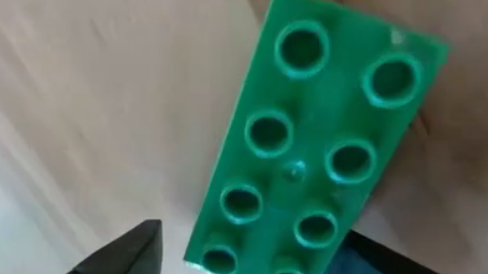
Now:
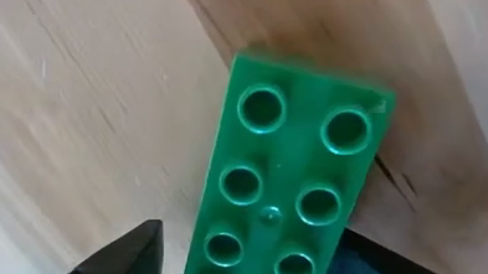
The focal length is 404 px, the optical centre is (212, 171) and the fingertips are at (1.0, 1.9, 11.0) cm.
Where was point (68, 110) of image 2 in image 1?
[53, 15]
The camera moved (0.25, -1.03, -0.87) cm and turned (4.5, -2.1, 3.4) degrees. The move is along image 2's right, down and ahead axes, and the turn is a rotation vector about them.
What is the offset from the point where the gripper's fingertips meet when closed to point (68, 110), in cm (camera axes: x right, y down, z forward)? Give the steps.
Same point in image 1: (53, 15)
Lens distortion: small
Corrected for the turn = (53, 15) rotated by (-4.5, 2.1, -3.4) degrees = (66, 61)
Disparity in y = 61 - 110 = -49 px
Pixels from centre = 61 - 171 = -110 px
Depth = (focal length × move down - pixels from centre × move ahead) / disparity = (404 × (-1.03) - (-110) × (-0.87)) / (-49) = (-416.12 - 95.7) / (-49) = -511.82 / (-49) = 10.4 cm
Right of the camera = (x - centre x) × depth / focal length = (68 - 212) × 10.4 / 404 = -3.7 cm
Down from the camera = (y - centre y) × depth / focal length = (110 - 171) × 10.4 / 404 = -1.6 cm
From the fingertips = (right, down, depth) - fingertips = (-3.7, -1.6, 10.4) - (1.0, 1.9, 11.0) = (-4.7, -3.5, -0.6) cm
Between the fingers? no
